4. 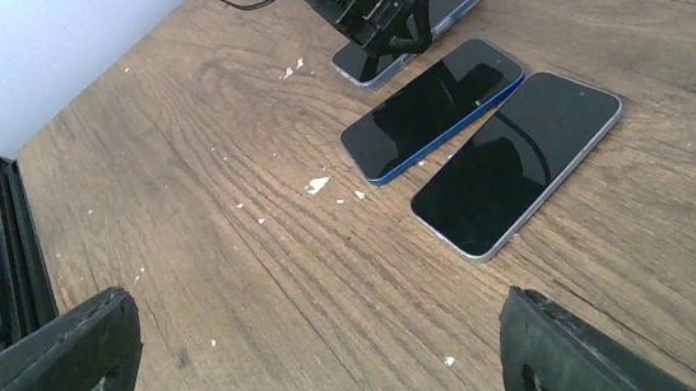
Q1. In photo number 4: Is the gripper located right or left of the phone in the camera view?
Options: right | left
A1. left

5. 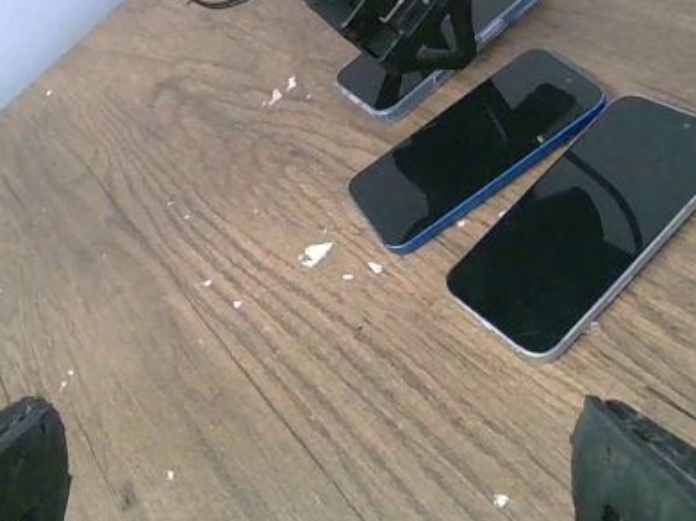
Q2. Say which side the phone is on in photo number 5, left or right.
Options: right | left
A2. right

